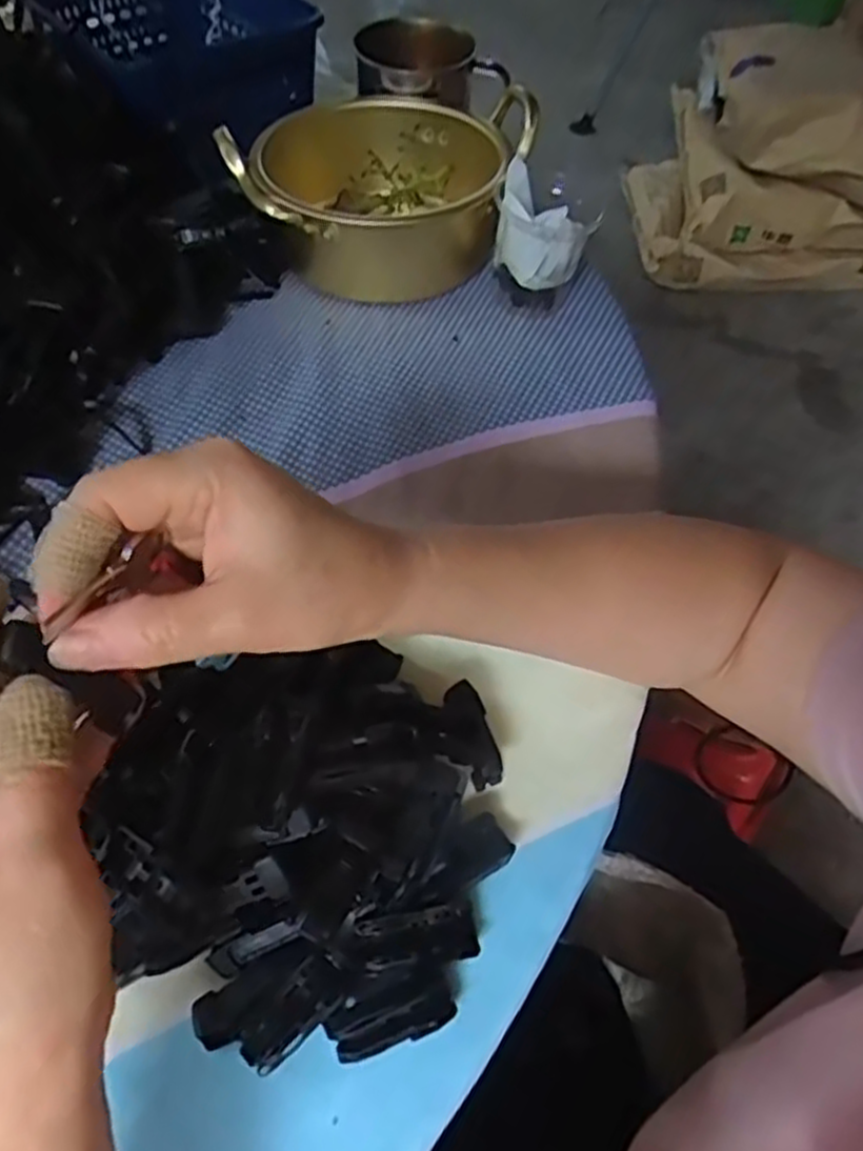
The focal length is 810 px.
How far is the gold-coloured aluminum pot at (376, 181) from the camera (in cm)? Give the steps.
Edges: (213, 141), (539, 112)
Real size ≈ 22.6 cm
Apparent size = √((539 − 213)² + (141 − 112)²) = 327 px
Depth = focal length × real size / apparent size = 810 × 22.6 / 327 = 56.0 cm
